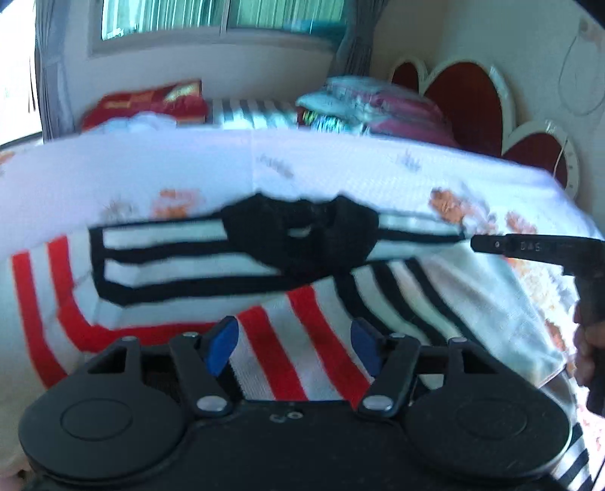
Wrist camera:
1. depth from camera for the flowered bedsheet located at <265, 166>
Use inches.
13.3
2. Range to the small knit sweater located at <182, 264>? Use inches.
8.1
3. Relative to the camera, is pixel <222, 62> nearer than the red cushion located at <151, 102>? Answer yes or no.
No
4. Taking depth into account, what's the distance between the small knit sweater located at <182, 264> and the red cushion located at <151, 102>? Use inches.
54.3
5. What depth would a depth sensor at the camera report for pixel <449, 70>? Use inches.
44.1
